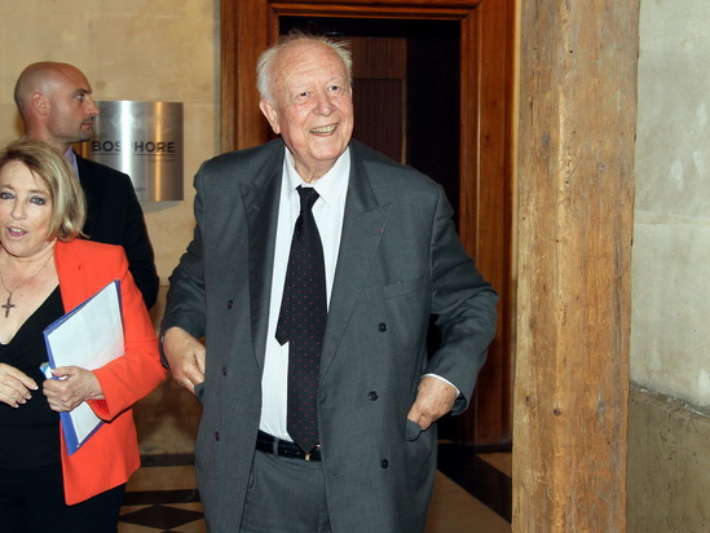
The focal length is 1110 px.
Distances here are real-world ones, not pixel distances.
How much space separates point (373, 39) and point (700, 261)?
545cm

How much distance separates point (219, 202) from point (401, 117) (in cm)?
551

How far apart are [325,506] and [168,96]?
14.4ft

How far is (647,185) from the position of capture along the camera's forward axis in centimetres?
314

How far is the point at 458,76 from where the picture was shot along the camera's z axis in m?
7.04

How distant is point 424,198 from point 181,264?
72 centimetres

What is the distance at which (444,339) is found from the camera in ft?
8.61

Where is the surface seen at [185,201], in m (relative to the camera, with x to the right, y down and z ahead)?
(-1.01, -0.39, 6.61)

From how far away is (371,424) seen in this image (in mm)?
2487

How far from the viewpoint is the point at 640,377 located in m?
3.19

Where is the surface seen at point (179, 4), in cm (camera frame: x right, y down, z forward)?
(-103, -154, 651)

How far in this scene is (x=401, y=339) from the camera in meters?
2.53

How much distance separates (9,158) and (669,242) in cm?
178

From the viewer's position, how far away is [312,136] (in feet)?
8.40

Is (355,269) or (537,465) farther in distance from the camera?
(537,465)

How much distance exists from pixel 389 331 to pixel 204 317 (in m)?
0.54

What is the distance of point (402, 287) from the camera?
2.55 metres

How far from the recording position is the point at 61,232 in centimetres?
295

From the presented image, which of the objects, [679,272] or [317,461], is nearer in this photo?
[317,461]

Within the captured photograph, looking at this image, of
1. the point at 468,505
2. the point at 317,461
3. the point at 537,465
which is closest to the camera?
the point at 317,461

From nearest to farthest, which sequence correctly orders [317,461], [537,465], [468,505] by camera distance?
[317,461], [537,465], [468,505]

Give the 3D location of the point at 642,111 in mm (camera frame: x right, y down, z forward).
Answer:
(805, -434, 3157)

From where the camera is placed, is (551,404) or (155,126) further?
(155,126)
